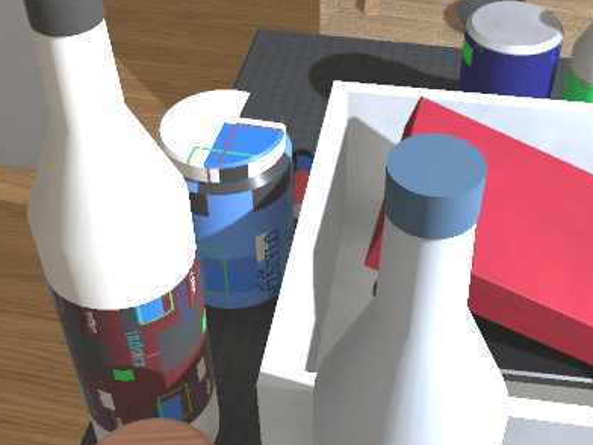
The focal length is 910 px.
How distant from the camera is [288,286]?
0.483m

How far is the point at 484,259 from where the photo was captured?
19.31 inches

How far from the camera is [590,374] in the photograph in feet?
1.653

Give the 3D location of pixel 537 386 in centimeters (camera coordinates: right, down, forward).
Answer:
(15.5, 10.5, 57.4)

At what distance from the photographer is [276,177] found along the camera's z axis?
56.6 centimetres

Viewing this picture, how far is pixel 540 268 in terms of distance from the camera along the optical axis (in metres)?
0.501

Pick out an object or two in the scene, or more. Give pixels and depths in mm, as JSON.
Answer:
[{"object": "bottle", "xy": [112, 223], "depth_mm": 405}, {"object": "jar", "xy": [235, 191], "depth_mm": 555}]

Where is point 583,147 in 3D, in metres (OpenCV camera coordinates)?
(0.194, -0.051, 0.610)

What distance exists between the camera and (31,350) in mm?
1817

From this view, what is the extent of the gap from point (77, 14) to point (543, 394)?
0.374m

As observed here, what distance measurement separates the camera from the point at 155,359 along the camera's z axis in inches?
18.30

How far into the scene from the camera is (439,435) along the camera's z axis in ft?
1.037
